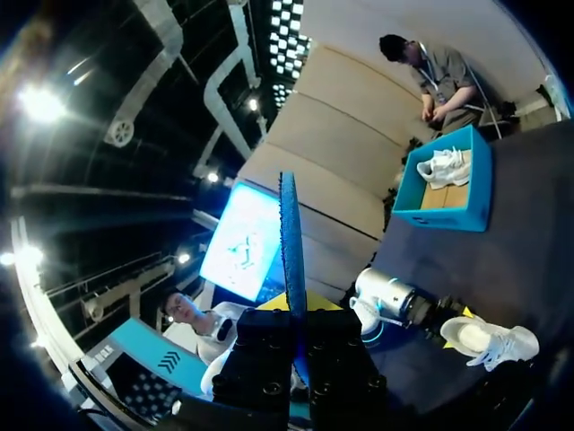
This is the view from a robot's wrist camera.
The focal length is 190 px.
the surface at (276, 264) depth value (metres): 2.20
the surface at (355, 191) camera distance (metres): 2.27
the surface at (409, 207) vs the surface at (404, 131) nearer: surface at (409, 207)
